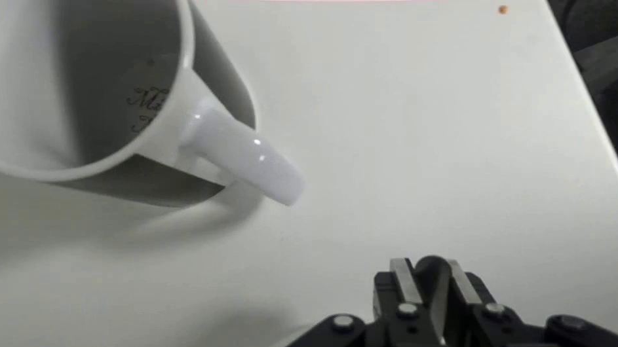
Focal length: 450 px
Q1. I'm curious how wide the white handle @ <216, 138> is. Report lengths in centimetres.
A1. 1.7 centimetres

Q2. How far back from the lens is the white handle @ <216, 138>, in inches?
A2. 6.0 inches

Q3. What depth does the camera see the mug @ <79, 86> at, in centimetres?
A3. 20.5 centimetres

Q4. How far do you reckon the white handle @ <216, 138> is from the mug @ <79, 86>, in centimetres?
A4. 9.9 centimetres

